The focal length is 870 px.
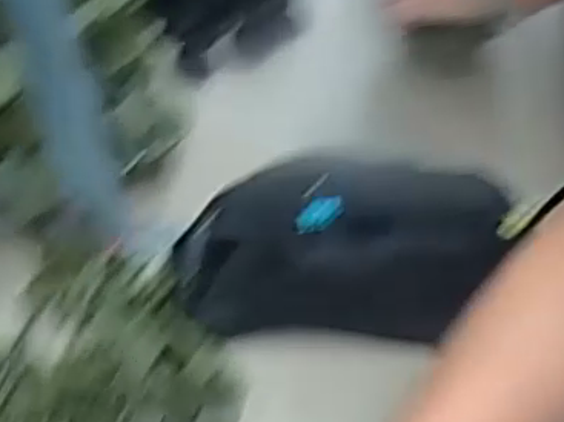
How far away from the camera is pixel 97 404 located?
1.866ft

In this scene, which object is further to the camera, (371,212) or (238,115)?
(238,115)

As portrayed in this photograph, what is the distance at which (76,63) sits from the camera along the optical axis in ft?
2.180

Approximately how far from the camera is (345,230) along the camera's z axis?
0.599 m

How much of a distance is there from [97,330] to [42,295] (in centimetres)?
6.8

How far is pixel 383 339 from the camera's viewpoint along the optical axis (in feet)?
2.009

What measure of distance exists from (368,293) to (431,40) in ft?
0.912

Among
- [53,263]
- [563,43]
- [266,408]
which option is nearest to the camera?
[266,408]

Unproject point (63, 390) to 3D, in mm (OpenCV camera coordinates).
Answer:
(-145, 120, 572)

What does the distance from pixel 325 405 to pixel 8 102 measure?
1.000 ft

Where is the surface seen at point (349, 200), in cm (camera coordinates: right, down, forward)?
(4.6, -0.7, 60.2)

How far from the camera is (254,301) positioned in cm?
59.9

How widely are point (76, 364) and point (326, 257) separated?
0.185 meters

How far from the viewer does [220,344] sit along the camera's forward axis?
0.597 meters

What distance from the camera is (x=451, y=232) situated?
23.65 inches

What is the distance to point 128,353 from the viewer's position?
58.8cm

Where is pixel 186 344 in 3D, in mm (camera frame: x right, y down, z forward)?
(-66, 92, 594)

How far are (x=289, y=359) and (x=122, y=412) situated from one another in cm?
11.8

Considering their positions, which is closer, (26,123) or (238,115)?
(26,123)

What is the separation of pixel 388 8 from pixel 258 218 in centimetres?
24.8

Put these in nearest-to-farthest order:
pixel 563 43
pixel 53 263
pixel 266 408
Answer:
pixel 266 408, pixel 53 263, pixel 563 43

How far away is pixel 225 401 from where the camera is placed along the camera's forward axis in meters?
0.579
